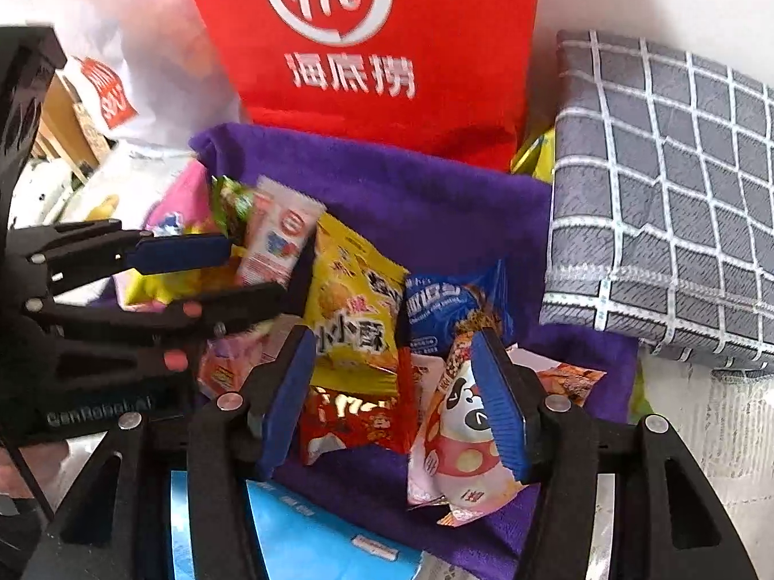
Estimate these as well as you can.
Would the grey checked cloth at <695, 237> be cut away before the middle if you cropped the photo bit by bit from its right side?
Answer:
yes
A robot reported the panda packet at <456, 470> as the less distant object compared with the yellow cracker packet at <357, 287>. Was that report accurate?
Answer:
yes
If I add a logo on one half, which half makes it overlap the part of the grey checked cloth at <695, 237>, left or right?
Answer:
right
